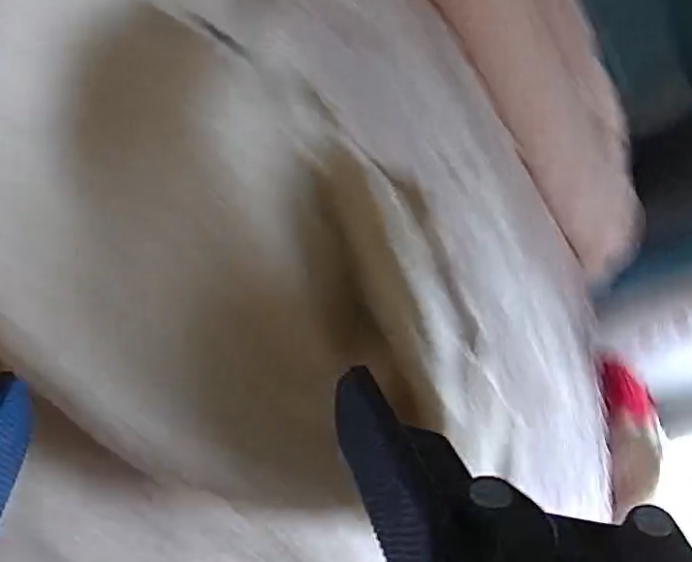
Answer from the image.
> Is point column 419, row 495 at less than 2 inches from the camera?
nope
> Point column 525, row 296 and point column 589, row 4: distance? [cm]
139.2 centimeters
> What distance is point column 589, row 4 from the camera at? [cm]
166.8 centimeters
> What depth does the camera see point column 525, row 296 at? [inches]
29.6 inches
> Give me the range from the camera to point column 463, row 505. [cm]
8.3 centimeters
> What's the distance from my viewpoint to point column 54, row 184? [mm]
148 millimeters
